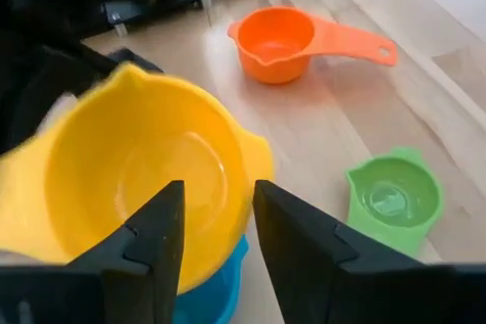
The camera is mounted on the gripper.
Prompt: remaining gripper advance to the green cup @ (396, 192) (millimetres)?
Response: 102 millimetres

Prompt: The blue cup @ (206, 305): offset from the fingertips, in the hand frame (millimetres)?
Response: 4 millimetres to the left, 92 millimetres down, 43 millimetres forward

Prompt: Must the end effector translate rightward to align with the green cup @ (396, 192)? Reply YES or NO.
Response: YES

